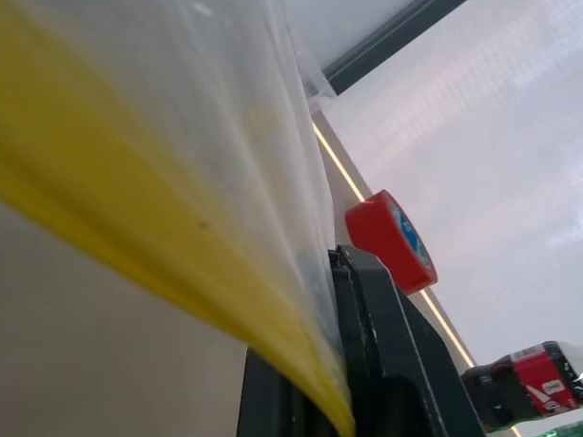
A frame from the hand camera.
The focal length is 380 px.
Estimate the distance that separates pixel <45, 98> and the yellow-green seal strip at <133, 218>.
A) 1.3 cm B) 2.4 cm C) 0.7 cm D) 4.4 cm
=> D) 4.4 cm
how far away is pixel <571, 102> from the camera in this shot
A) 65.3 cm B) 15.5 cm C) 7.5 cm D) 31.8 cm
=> A) 65.3 cm
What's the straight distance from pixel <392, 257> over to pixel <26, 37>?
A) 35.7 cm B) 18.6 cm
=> A) 35.7 cm
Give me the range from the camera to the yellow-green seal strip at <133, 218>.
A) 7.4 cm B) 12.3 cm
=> A) 7.4 cm
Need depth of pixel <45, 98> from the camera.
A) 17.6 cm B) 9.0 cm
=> B) 9.0 cm
